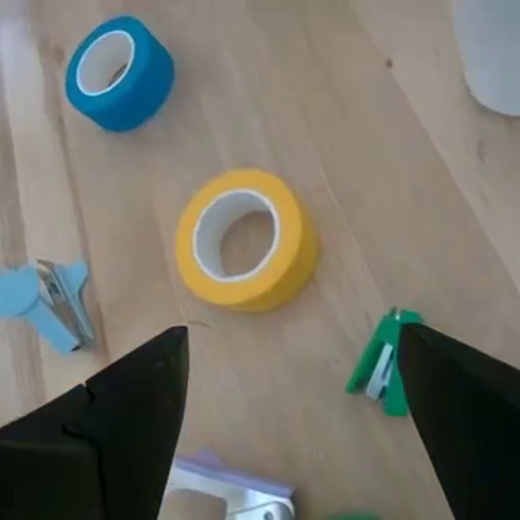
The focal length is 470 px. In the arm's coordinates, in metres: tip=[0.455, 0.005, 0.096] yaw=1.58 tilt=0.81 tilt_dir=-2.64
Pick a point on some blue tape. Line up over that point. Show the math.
Blue tape: pixel (119, 93)
Spot straight below the gripper: (370, 374)
Error right in the image: about -0.121 m
Error up in the image: about 0.155 m
Image right, in the arm's axes = (cos(yaw), sin(yaw)) = (cos(1.58), sin(1.58)) = (-0.009, 1.000)
Image up, in the arm's axes = (-sin(yaw), cos(yaw)) = (-1.000, -0.009)
Move = error right * image right + error up * image up = -0.121 * (-0.009, 1.000) + 0.155 * (-1.000, -0.009) = (-0.154, -0.122) m
Goal = tip + move = (0.455, 0.005) + (-0.154, -0.122) = (0.301, -0.117) m
Distance to move = sqrt((-0.154)^2 + (-0.122)^2) = 0.196 m
Lined up already (within 0.02 m)? 0.196 >= 0.02, so no
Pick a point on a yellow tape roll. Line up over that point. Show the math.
Yellow tape roll: pixel (243, 192)
Spot straight below the gripper: (370, 374)
Error right in the image: about -0.046 m
Error up in the image: about 0.079 m
Image right, in the arm's axes = (cos(yaw), sin(yaw)) = (cos(1.58), sin(1.58)) = (-0.009, 1.000)
Image up, in the arm's axes = (-sin(yaw), cos(yaw)) = (-1.000, -0.009)
Move = error right * image right + error up * image up = -0.046 * (-0.009, 1.000) + 0.079 * (-1.000, -0.009) = (-0.079, -0.047) m
Goal = tip + move = (0.455, 0.005) + (-0.079, -0.047) = (0.376, -0.042) m
Distance to move = sqrt((-0.079)^2 + (-0.047)^2) = 0.092 m
Lined up already (within 0.02 m)? 0.092 >= 0.02, so no
